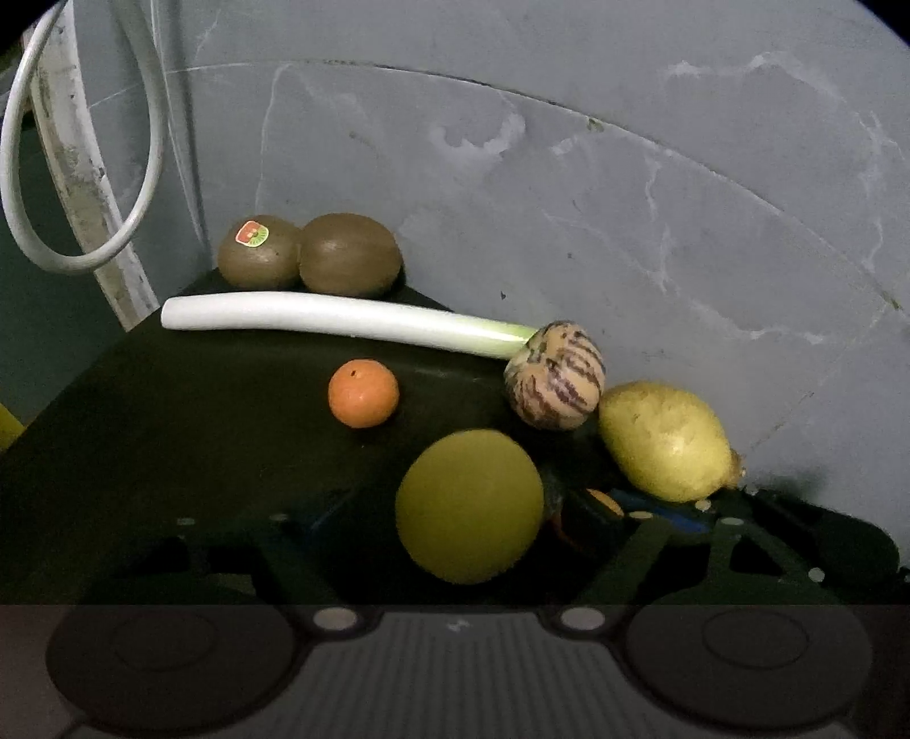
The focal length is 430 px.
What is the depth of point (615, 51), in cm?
11.4
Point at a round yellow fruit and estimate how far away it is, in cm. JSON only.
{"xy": [469, 505], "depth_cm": 13.0}
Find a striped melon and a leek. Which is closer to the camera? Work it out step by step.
Striped melon: pixel (554, 374), depth ≈ 18.3 cm
Leek: pixel (341, 315), depth ≈ 22.6 cm
Depths: 18.3 < 22.6
Closer to the camera: striped melon
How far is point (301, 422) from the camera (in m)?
0.208
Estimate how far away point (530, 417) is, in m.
0.192
